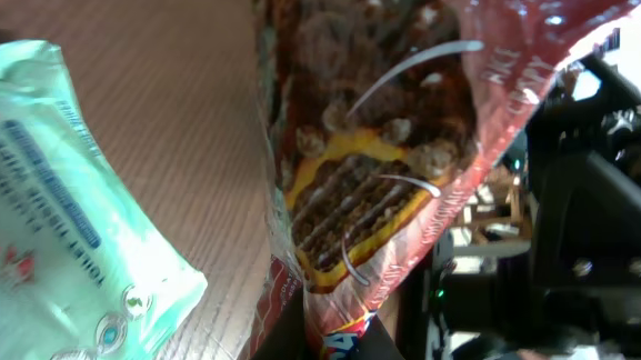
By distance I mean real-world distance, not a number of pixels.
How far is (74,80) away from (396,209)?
159 mm

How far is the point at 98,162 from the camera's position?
5.46 inches

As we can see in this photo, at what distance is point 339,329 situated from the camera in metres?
0.07

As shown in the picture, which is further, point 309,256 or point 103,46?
point 103,46

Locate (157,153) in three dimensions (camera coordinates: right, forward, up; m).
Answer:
(-0.083, 0.183, 0.013)

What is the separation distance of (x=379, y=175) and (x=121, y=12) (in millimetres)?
179

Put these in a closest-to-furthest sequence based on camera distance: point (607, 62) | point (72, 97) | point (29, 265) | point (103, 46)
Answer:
point (29, 265), point (72, 97), point (103, 46), point (607, 62)

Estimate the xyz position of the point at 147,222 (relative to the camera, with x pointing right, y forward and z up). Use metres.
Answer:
(-0.074, 0.153, -0.018)

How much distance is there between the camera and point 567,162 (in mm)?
147

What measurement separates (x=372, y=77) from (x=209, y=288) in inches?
6.66

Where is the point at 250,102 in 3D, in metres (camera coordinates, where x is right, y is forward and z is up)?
(-0.048, 0.246, 0.053)

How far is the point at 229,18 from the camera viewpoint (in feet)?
0.79

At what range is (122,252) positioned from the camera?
0.14 meters

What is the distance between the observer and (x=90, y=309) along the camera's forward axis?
0.12 m

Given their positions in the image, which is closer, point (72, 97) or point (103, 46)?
point (72, 97)

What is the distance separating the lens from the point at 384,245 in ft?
0.21

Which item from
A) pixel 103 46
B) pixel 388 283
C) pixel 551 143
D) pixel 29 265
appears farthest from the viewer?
pixel 551 143

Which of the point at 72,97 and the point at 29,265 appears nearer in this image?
the point at 29,265

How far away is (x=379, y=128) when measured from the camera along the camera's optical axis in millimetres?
63

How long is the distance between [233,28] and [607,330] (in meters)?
0.36

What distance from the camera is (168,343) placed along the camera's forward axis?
0.567 feet

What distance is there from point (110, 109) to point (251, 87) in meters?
0.10
